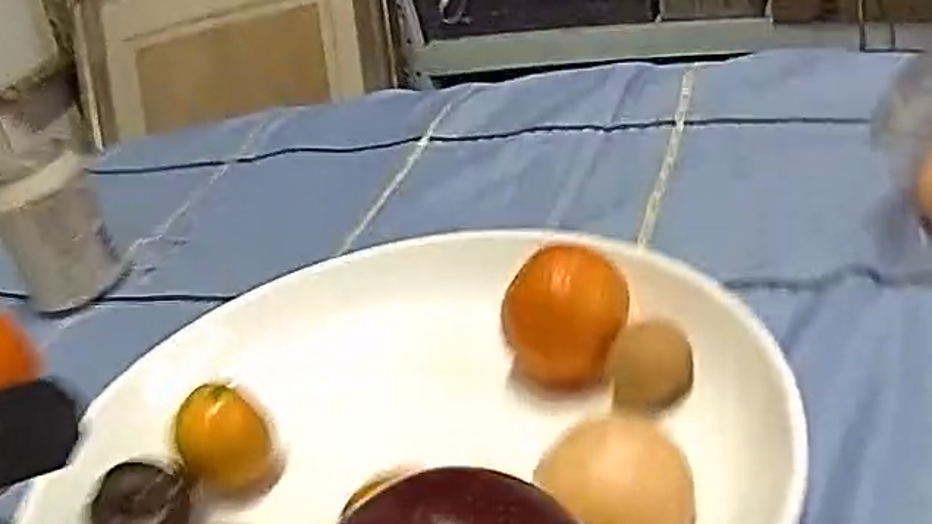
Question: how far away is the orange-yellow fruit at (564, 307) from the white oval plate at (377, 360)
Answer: About 9.2 centimetres.

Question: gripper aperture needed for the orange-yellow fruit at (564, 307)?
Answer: I'd say 4.1 centimetres.

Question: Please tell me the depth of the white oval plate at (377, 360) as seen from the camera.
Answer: Around 36.2 centimetres.

